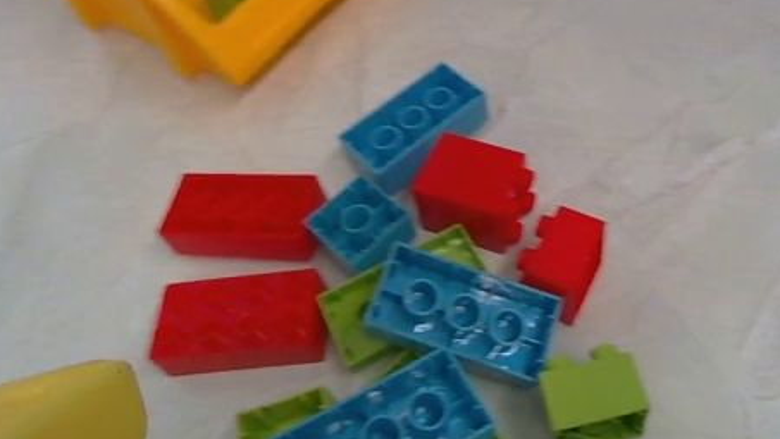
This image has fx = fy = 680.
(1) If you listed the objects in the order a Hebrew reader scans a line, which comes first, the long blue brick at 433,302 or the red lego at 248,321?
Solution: the long blue brick
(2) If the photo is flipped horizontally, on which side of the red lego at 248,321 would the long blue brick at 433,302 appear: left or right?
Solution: left
